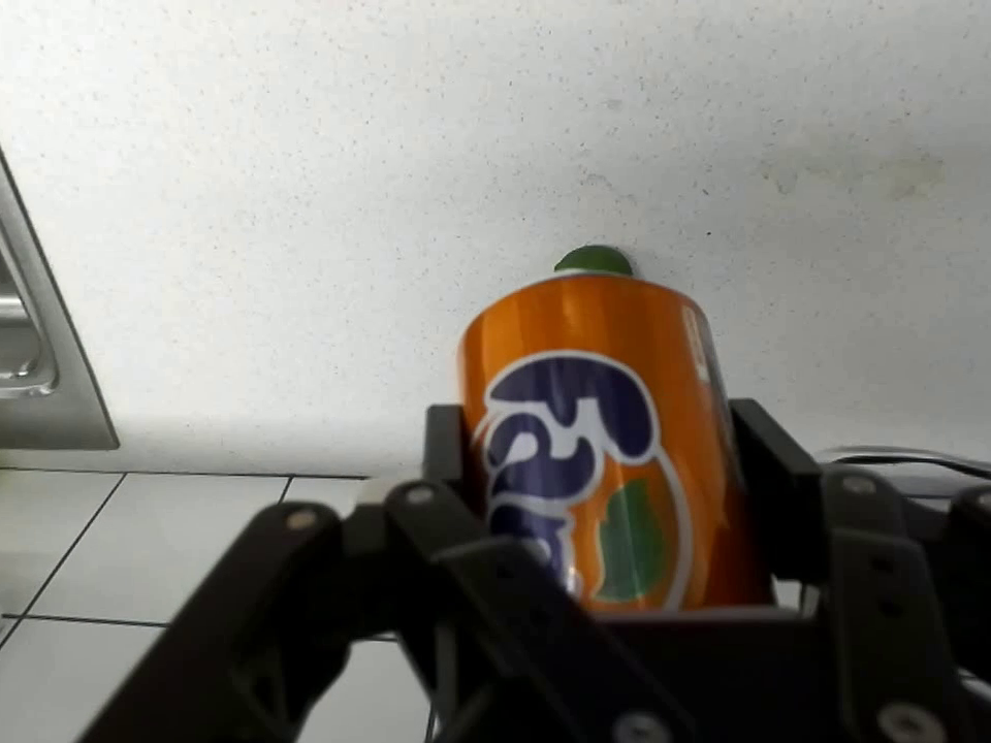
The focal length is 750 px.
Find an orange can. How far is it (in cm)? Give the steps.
Location: (605, 476)
Edges: (476, 483), (729, 423)
Apparent span = √((729 - 476)² + (483 - 423)²) = 260 px
Actual span ≈ 5.0 cm
Distance from the camera = focal length · actual span / apparent span = 750 · 5.0 / 260 = 14.4 cm
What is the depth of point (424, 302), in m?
0.702
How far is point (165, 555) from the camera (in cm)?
76.3
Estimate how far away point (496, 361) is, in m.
0.154
